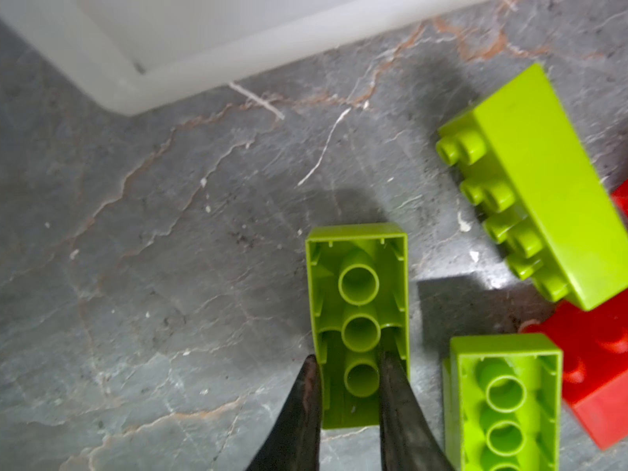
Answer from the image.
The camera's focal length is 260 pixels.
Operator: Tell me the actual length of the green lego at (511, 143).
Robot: 63 millimeters.
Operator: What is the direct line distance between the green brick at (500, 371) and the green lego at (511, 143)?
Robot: 68 millimeters.
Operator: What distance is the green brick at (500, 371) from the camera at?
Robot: 87 millimeters.
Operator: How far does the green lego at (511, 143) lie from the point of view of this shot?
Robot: 70 millimeters.
